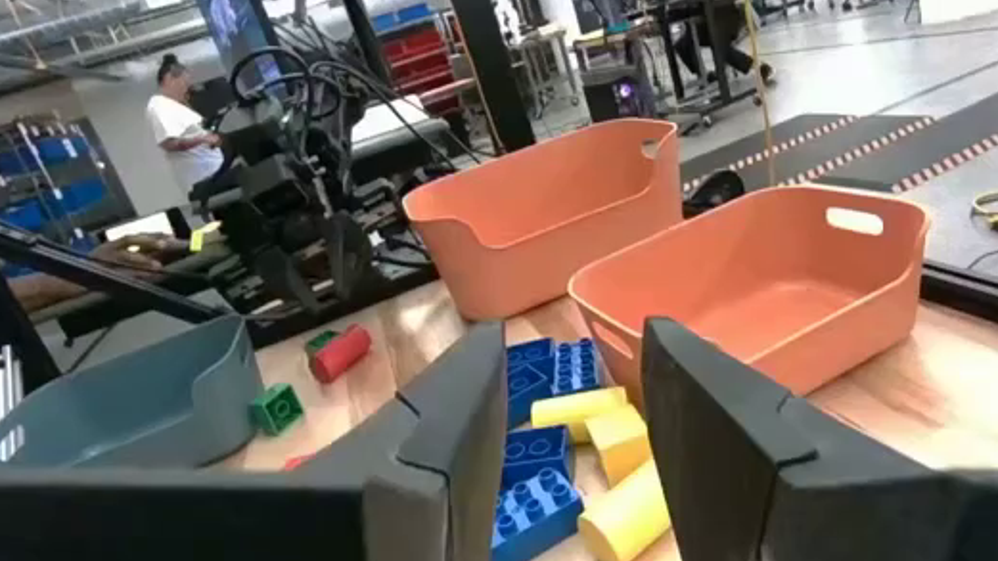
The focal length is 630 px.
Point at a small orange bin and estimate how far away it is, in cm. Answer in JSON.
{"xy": [759, 284], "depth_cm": 48.3}
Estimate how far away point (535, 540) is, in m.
0.313
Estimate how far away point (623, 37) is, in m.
4.099
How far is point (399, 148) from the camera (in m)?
1.206
